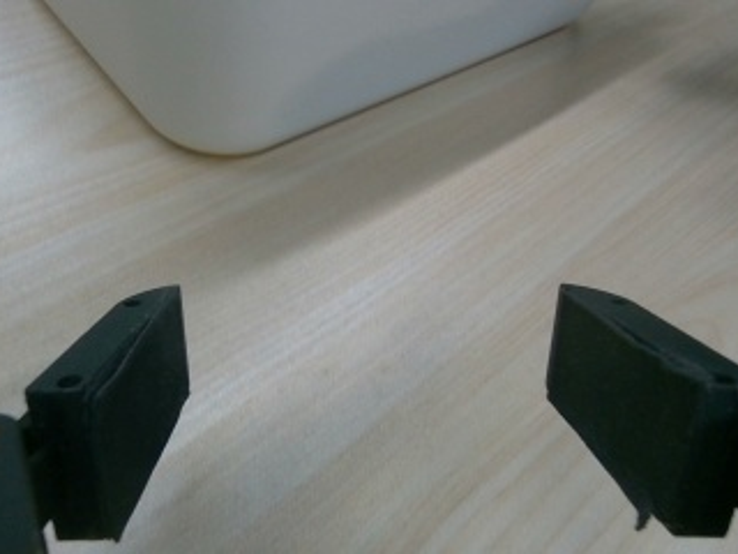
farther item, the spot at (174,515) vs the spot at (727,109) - the spot at (727,109)
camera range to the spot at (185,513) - 5 inches
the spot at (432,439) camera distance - 5 inches
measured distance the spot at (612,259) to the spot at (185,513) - 7 inches
